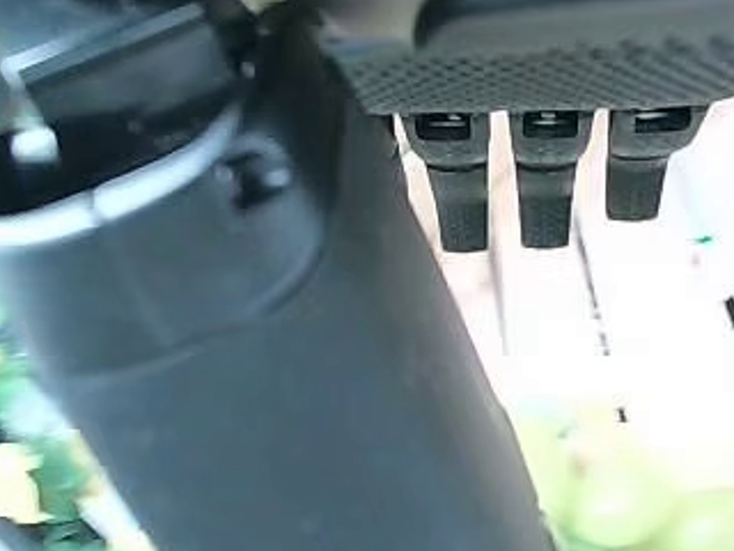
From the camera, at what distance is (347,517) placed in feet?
0.204

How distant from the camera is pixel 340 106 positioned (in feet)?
0.193

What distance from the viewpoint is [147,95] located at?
5.5 cm

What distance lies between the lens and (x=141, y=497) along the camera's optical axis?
0.207 ft

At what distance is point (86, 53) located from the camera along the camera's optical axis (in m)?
0.053

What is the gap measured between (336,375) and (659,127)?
3.68 inches

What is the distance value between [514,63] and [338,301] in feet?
0.122

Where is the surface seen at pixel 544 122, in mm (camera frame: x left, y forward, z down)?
(-35, 132, -30)

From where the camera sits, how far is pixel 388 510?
63 mm

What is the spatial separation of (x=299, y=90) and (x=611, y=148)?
0.342ft

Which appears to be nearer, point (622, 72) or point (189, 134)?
point (189, 134)

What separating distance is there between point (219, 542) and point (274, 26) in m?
0.045

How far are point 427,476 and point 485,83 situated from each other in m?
0.047

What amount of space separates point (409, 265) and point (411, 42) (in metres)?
0.020

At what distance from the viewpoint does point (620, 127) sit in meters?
0.132

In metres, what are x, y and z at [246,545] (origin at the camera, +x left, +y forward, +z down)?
(0.011, 0.064, 0.024)

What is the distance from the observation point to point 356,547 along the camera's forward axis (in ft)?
0.209

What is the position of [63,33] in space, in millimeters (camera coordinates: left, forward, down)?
(21, 53, -17)

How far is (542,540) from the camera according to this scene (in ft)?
0.251

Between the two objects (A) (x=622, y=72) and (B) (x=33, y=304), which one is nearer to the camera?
(B) (x=33, y=304)
